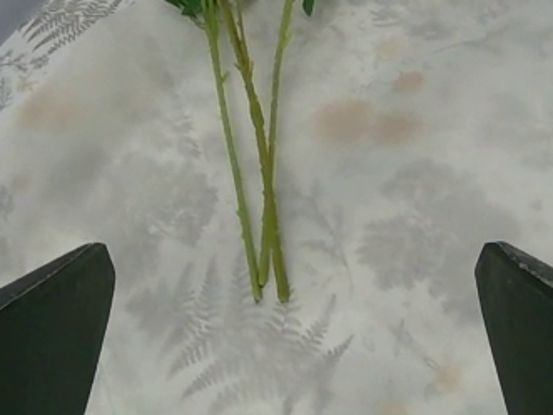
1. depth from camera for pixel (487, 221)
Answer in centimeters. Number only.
37.9
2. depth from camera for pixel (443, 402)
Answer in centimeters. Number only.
34.0
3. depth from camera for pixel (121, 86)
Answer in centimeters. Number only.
54.7
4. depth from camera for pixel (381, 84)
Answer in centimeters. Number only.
45.5
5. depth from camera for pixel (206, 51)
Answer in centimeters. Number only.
53.3
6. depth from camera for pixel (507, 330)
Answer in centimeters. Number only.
13.0
